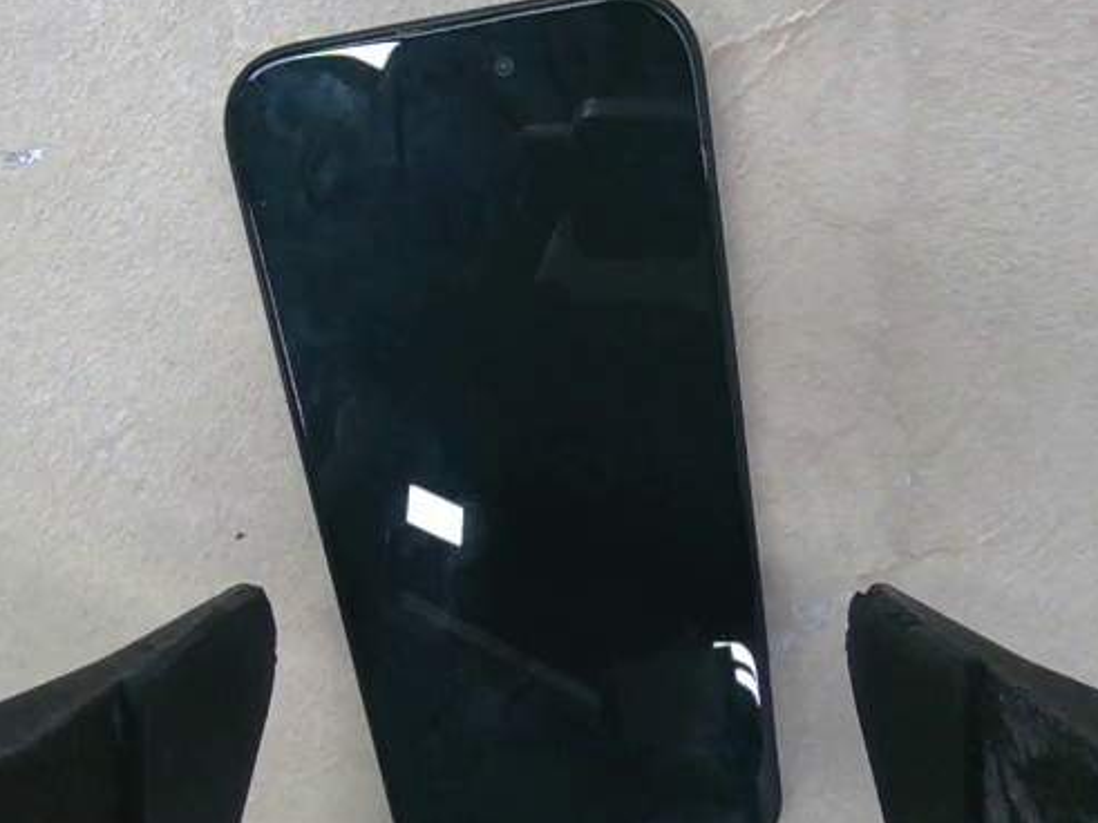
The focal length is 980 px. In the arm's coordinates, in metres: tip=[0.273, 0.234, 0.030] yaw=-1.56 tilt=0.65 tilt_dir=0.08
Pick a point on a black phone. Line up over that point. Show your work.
Black phone: at (510, 412)
Where the gripper would land: (565, 575)
Offset right in the picture ≈ -0.009 m
Offset up in the picture ≈ 0.028 m
Picture right, in the arm's axes = (cos(yaw), sin(yaw)) = (cos(-1.56), sin(-1.56)) = (0.011, -1.000)
Picture up, in the arm's axes = (-sin(yaw), cos(yaw)) = (1.000, 0.011)
Move = offset right × picture right + offset up × picture up = -0.009 × (0.011, -1.000) + 0.028 × (1.000, 0.011) = (0.028, 0.009) m
Target = tip + move = (0.273, 0.234) + (0.028, 0.009) = (0.301, 0.243) m
Length of the move = √(0.028² + 0.009²) = 0.029 m
Lined up already (within 0.02 m)? 0.029 ≥ 0.02, so no
